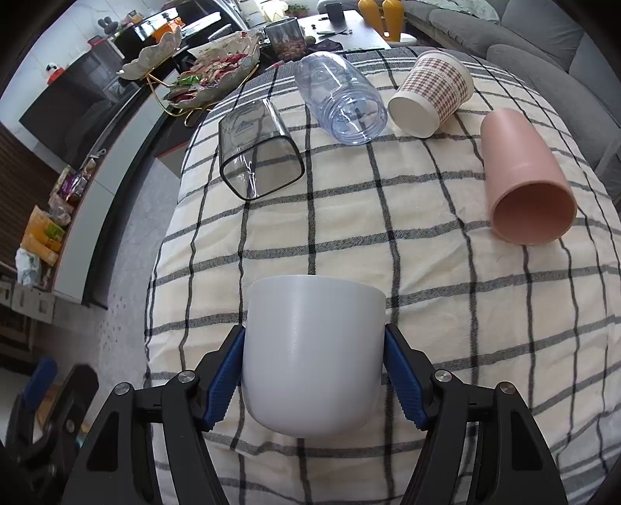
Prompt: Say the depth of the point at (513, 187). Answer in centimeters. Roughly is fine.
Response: 10 cm

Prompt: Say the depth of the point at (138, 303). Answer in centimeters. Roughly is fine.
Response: 89 cm

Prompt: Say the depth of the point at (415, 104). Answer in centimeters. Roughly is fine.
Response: 16 cm

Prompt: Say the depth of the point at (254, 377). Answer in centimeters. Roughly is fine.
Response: 9 cm

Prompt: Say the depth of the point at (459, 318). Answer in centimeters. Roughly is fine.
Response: 14 cm

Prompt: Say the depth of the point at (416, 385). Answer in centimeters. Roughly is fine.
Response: 7 cm

